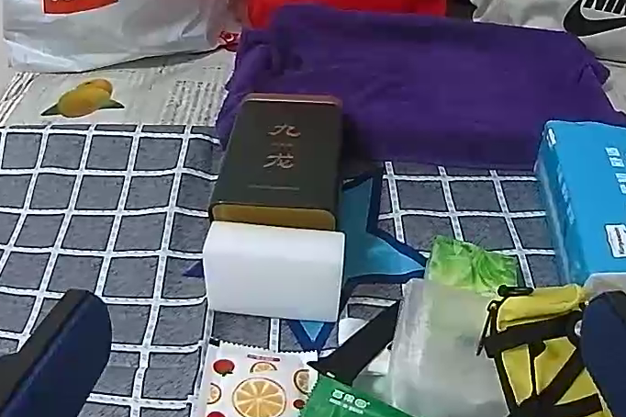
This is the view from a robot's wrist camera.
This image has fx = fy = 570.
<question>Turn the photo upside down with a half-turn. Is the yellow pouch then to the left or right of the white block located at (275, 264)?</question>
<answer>left</answer>
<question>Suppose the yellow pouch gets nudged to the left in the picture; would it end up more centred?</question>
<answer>yes</answer>
